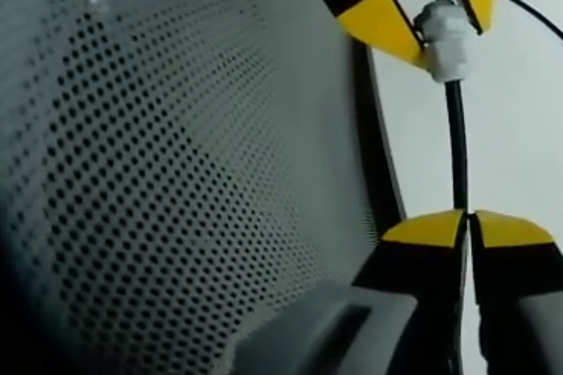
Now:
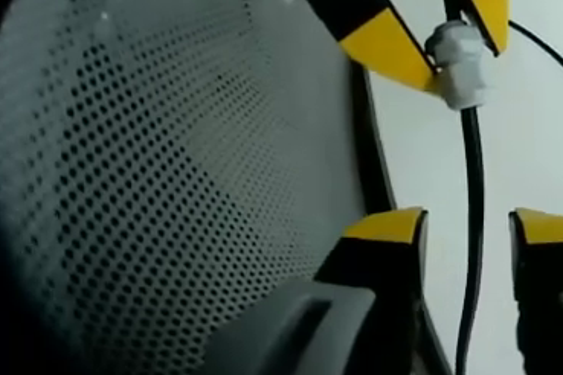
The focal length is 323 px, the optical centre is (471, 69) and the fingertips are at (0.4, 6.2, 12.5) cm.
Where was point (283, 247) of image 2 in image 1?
[285, 230]
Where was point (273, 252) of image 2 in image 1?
[276, 235]
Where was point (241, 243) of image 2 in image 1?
[243, 226]
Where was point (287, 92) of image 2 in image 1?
[289, 69]
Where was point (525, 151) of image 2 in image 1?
[524, 127]
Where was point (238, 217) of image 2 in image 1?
[240, 199]
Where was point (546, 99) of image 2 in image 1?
[548, 76]
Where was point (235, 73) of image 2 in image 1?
[237, 51]
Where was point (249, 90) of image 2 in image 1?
[251, 68]
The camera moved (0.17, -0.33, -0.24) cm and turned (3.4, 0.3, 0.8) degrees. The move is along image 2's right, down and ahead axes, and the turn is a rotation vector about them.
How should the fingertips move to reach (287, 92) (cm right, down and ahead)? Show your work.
Match in image 1: (289, 69)
Lens distortion: too large to triangulate
Depth by eye ~ 25.2 cm
Right of the camera ~ -16.3 cm
Down from the camera ~ 2.0 cm
From the fingertips = (right, down, depth) - fingertips = (-16.3, 2.0, 25.2) - (0.4, 6.2, 12.5) = (-16.7, -4.2, 12.7) cm
Would closing now pinch that exact spot? no
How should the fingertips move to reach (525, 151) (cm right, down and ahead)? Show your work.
Match in image 1: (524, 127)
Lens distortion: small
Without the rotation = (524, 127) rotated by (-3.4, -0.3, -0.8) degrees = (524, 146)
Shift in y = 146 - 151 = -5 px, too small to triangulate
Depth by eye ~ 31.1 cm
Right of the camera ~ 5.4 cm
Down from the camera ~ 8.2 cm
From the fingertips = (right, down, depth) - fingertips = (5.4, 8.2, 31.1) - (0.4, 6.2, 12.5) = (5.0, 2.0, 18.6) cm
Would closing now pinch that exact spot? no
